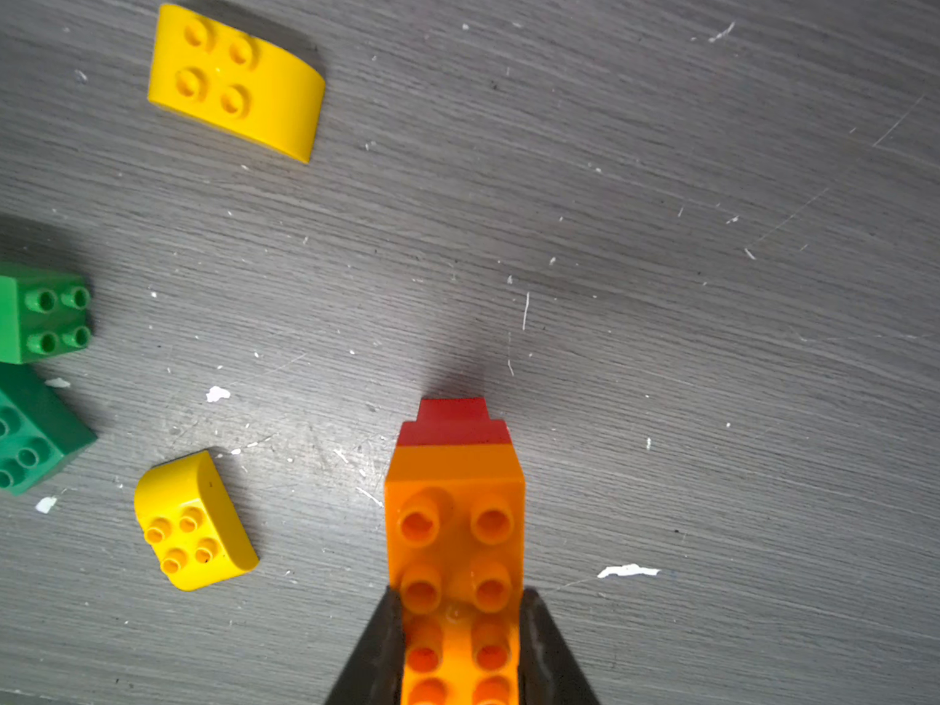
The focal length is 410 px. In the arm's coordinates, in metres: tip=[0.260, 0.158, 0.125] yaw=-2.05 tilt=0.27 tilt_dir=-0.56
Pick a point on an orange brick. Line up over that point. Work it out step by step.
Orange brick: pixel (455, 530)
Where the gripper would land: (471, 608)
Gap right in the picture ≈ -0.004 m
Gap up in the picture ≈ 0.021 m
Picture right, in the arm's axes = (cos(yaw), sin(yaw)) = (cos(-2.05), sin(-2.05)) = (-0.461, -0.887)
Picture up, in the arm's axes = (-sin(yaw), cos(yaw)) = (0.887, -0.461)
Move = gap right × picture right + gap up × picture up = -0.004 × (-0.461, -0.887) + 0.021 × (0.887, -0.461) = (0.020, -0.006) m
Goal = tip + move = (0.260, 0.158) + (0.020, -0.006) = (0.280, 0.152) m
Distance to move = √(0.020² + (-0.006)²) = 0.021 m
Already lined up (within 0.02 m)? 0.021 ≥ 0.02, so no
